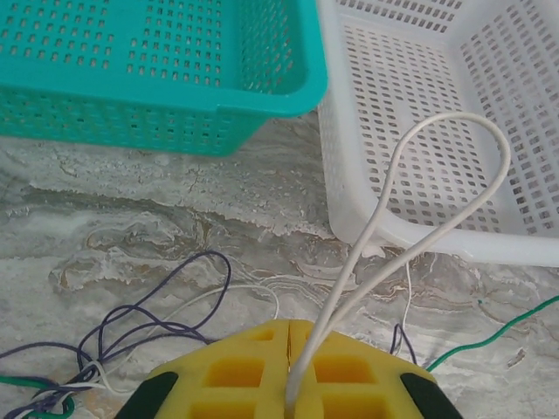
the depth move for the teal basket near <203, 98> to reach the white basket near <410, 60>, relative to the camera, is farther
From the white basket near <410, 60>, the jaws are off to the left as seen in the photo.
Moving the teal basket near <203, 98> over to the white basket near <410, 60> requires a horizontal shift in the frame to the right.
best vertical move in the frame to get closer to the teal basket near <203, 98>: up
